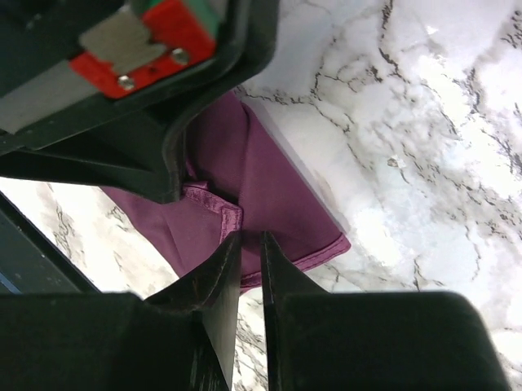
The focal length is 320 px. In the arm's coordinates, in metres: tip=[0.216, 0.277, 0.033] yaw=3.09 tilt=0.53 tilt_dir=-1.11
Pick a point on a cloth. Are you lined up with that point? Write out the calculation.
Cloth: at (243, 186)
Going straight down, the gripper lands at: (255, 231)
Gap right in the image ≈ -0.005 m
Gap up in the image ≈ 0.023 m
Image right, in the arm's axes = (cos(yaw), sin(yaw)) = (cos(3.09), sin(3.09)) = (-0.999, 0.052)
Image up, in the arm's axes = (-sin(yaw), cos(yaw)) = (-0.052, -0.999)
Move = gap right × image right + gap up × image up = -0.005 × (-0.999, 0.052) + 0.023 × (-0.052, -0.999) = (0.004, -0.023) m
Target = tip + move = (0.216, 0.277) + (0.004, -0.023) = (0.220, 0.254) m
Distance to move = √(0.004² + (-0.023)²) = 0.023 m
Lined up (within 0.02 m)? 0.023 ≥ 0.02, so no
